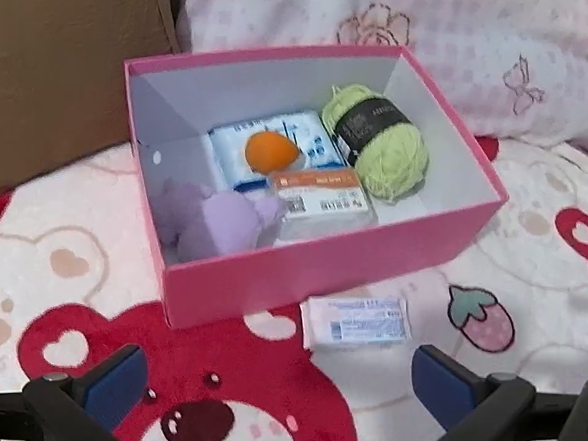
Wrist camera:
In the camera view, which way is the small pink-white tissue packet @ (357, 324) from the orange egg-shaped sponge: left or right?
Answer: right
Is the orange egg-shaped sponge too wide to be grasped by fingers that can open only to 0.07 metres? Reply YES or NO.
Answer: NO
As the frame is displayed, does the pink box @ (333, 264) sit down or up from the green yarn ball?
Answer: down
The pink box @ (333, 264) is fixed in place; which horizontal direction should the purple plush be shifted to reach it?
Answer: right
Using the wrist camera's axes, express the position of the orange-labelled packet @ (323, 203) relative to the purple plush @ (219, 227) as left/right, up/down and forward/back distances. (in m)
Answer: right 0.088, up 0.023, forward 0.040
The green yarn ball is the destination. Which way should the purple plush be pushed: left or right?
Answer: right
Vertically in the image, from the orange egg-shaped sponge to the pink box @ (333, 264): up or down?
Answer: down
